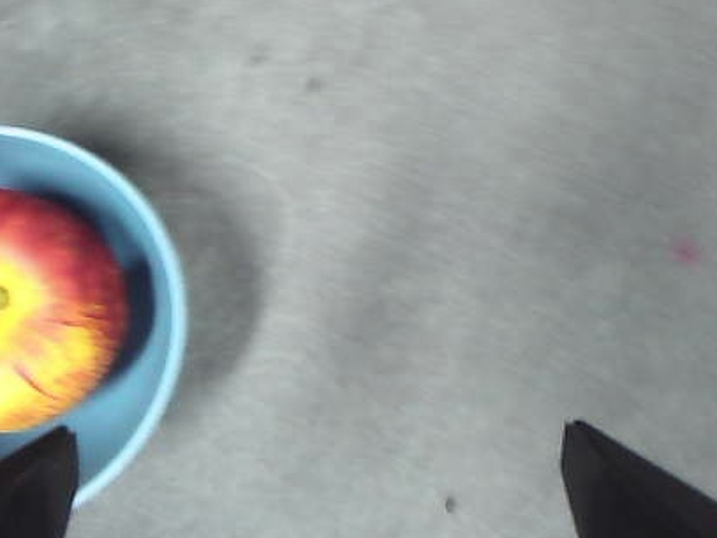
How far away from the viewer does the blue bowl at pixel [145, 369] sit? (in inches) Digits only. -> 10.1
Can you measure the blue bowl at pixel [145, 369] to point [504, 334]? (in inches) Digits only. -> 5.2
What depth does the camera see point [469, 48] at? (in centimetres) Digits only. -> 31.8
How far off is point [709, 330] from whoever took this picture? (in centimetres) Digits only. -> 31.2
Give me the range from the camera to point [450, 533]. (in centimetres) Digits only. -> 28.7
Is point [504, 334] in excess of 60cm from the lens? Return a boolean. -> false
